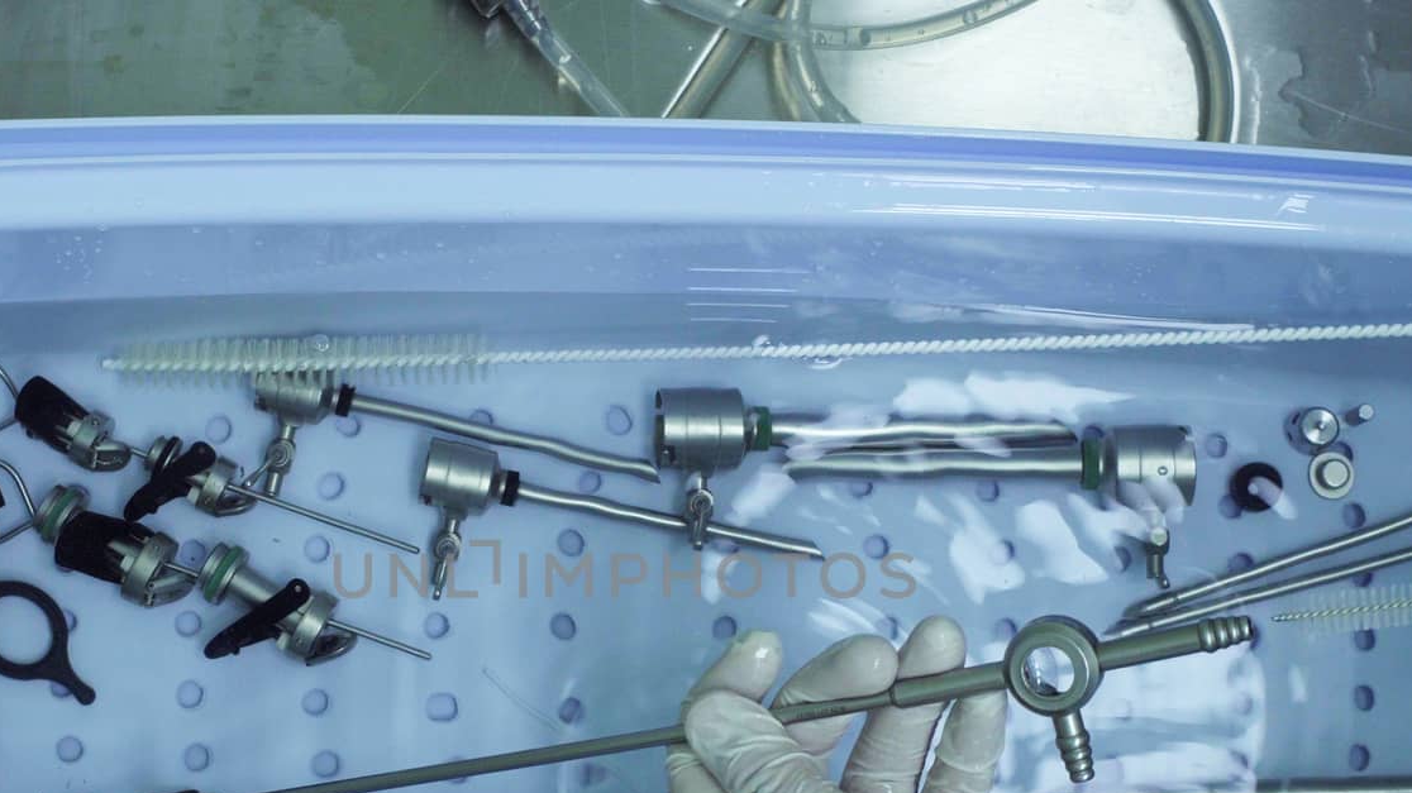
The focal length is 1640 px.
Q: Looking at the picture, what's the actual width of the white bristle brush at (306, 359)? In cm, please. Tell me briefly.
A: Width-wise, the white bristle brush at (306, 359) comes in at 1.4 cm.
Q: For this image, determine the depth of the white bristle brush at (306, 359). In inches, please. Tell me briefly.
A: In camera coordinates, the white bristle brush at (306, 359) has a depth of 24.5 in.
